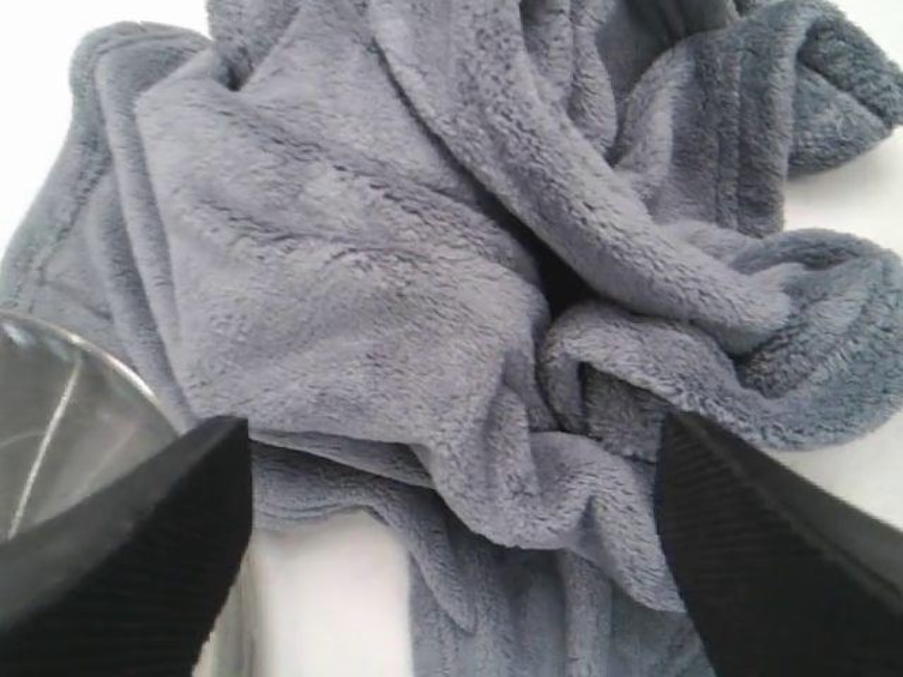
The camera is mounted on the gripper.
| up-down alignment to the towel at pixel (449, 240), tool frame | up 2.5 cm |
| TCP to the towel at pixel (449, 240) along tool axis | 7.4 cm |
